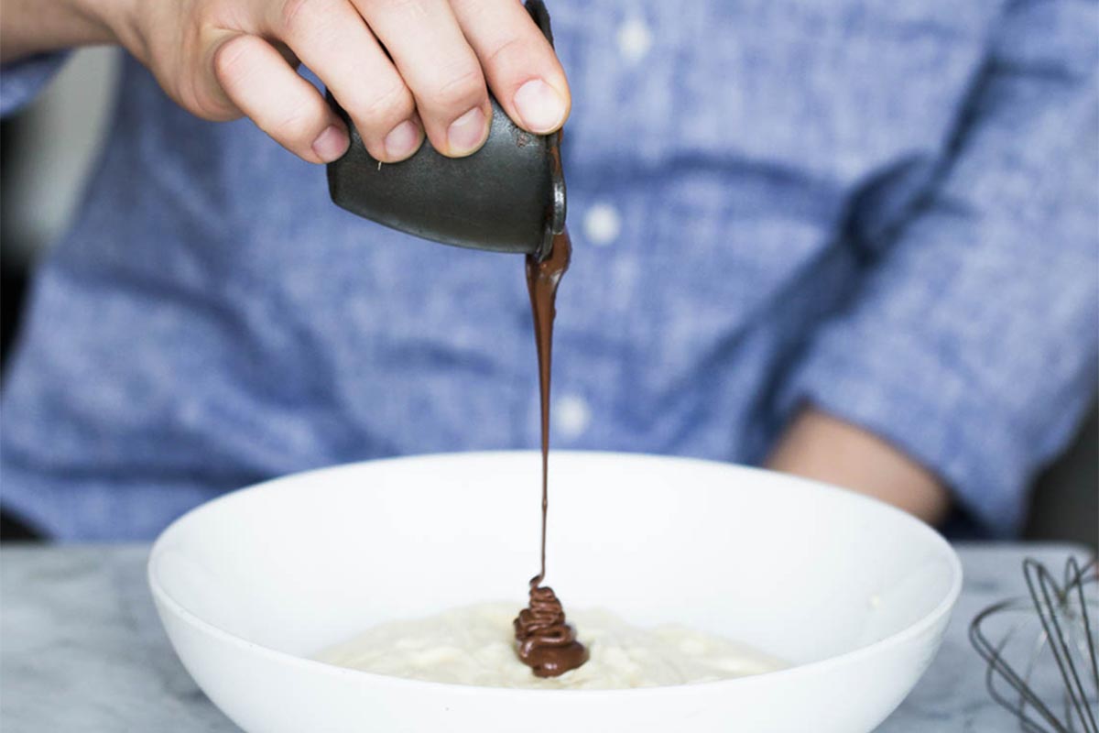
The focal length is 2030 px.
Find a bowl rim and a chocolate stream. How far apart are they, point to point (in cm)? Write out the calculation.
Bowl rim: at (537, 692), depth ≈ 55.9 cm
Chocolate stream: at (544, 604), depth ≈ 67.9 cm
Offset across the image ≈ 1.0 cm
Depth offset = 67.9 − 55.9 = 12.0 cm
Straight-line distance = √(offset across the image² + depth offset²) = √(1.0² + 12.0²) = 12.0 cm
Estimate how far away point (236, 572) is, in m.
0.705
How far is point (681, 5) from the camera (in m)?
1.004
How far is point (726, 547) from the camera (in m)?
0.755
